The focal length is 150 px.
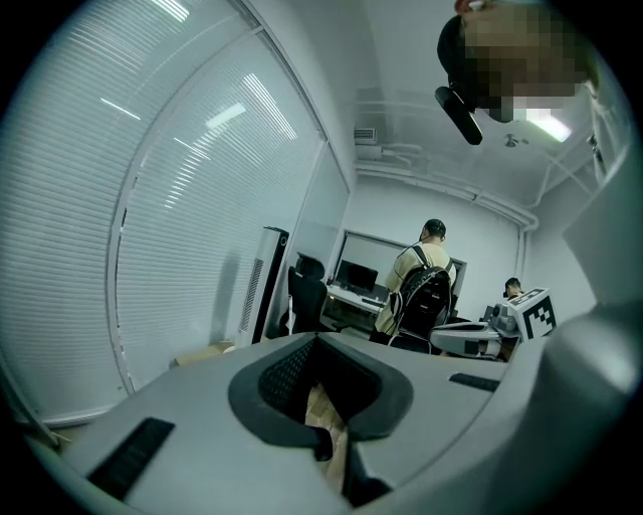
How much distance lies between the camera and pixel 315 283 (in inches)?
43.07

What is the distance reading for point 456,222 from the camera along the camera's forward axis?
194.6 cm

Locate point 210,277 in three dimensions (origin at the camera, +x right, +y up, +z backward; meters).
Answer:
(-0.616, -0.107, -0.759)

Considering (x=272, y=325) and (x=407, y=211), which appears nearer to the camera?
(x=272, y=325)

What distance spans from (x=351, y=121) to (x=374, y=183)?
1.137m

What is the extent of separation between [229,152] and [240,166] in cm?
10.2

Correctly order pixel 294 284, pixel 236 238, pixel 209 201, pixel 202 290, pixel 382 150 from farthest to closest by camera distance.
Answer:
pixel 382 150, pixel 294 284, pixel 236 238, pixel 202 290, pixel 209 201

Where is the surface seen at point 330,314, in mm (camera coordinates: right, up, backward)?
(236, -1145, -2993)

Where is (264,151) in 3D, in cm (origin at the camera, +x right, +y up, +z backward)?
(-34.0, 68.0, -81.8)

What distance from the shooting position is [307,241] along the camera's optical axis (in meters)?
1.639

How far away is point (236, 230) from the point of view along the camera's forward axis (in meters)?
0.842

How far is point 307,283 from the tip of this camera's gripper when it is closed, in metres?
1.044

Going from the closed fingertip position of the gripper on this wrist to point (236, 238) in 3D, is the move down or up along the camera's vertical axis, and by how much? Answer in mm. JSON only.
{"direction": "up", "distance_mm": 173}

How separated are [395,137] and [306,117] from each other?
6.419ft

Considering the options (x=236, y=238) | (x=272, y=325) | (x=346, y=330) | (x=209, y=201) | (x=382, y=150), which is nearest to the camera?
(x=209, y=201)

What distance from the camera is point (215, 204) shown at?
0.672 meters

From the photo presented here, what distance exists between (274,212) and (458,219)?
2.776m

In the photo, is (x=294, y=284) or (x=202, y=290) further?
(x=294, y=284)

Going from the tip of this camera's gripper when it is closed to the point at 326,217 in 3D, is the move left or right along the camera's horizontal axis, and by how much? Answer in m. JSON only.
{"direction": "right", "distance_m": 0.087}

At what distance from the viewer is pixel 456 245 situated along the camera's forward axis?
1.939m

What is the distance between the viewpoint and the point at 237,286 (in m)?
0.957

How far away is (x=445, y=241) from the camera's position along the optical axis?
2.018 m

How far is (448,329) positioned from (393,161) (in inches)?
107.17

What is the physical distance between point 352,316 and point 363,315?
0.218m

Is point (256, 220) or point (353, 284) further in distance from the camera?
point (353, 284)

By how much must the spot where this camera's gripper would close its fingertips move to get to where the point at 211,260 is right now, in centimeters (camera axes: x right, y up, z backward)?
(-60.0, 4.5, -63.1)

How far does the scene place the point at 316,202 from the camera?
5.170 feet
